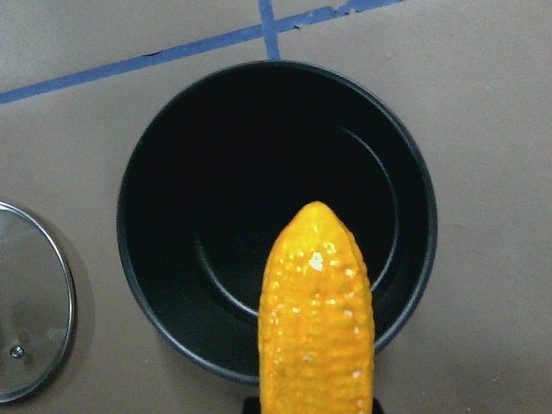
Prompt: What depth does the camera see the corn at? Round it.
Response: 13cm

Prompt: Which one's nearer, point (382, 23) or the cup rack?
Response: Not in view

